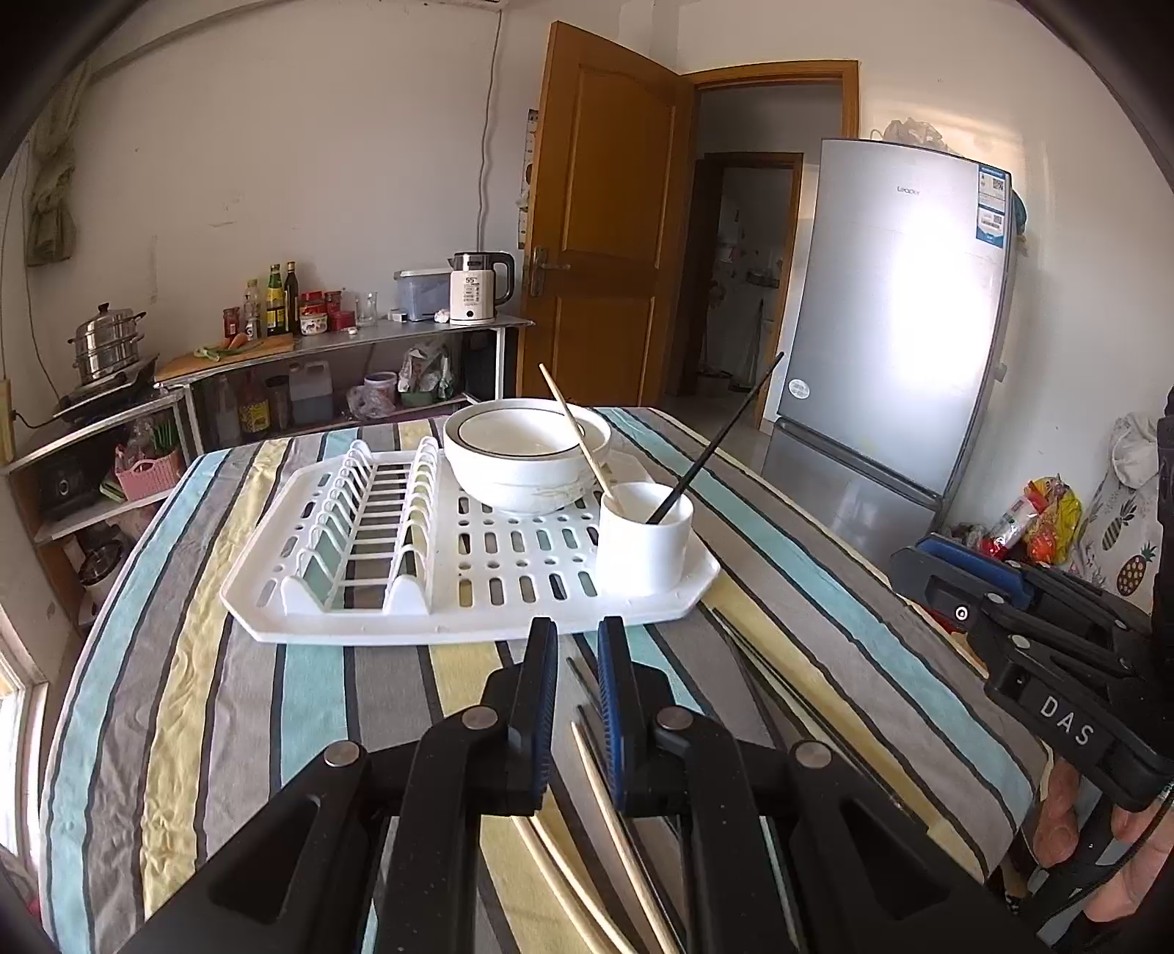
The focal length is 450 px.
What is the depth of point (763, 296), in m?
3.514
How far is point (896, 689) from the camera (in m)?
0.265
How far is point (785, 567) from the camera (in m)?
0.394
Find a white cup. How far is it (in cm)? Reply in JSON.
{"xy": [637, 558], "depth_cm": 31.4}
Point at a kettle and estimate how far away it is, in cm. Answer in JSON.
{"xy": [475, 299], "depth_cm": 126.5}
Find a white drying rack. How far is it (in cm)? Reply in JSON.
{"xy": [368, 548], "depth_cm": 35.2}
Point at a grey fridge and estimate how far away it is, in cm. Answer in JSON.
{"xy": [902, 312], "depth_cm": 71.6}
